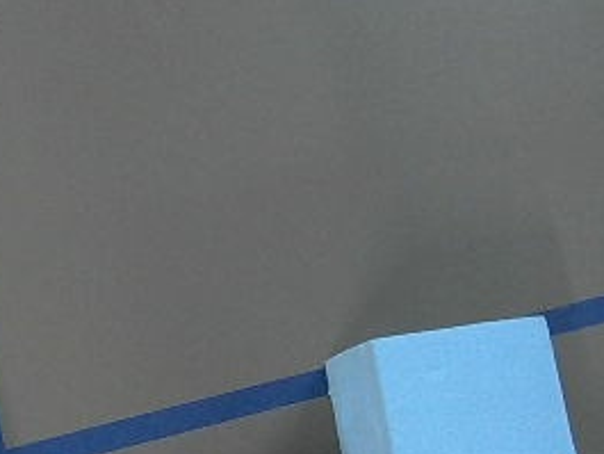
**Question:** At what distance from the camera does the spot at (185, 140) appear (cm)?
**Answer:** 40.2 centimeters

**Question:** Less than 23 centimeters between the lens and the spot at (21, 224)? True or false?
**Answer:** false

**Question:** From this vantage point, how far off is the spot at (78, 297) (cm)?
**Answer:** 38.1 centimeters

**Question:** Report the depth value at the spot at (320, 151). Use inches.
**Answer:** 16.2 inches

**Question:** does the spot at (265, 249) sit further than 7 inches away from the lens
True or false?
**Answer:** true

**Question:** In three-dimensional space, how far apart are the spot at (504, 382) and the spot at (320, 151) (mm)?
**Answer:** 118 millimeters

